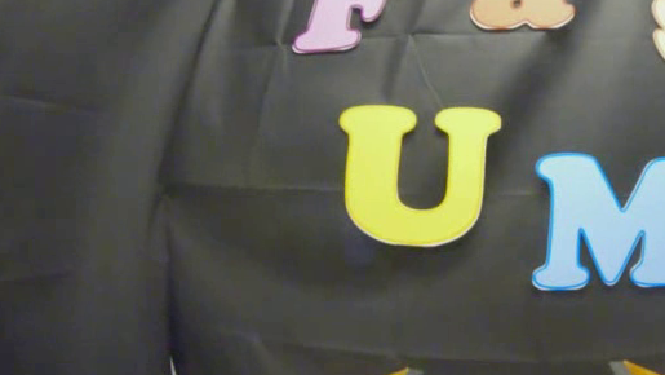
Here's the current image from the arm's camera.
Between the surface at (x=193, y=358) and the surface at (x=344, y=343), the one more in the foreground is the surface at (x=344, y=343).
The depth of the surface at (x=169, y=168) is 34.3 in.
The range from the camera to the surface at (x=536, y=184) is 24.7 in.
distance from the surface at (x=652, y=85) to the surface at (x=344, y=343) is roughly 31.2 in
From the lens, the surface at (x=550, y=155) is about 24.6 in away.
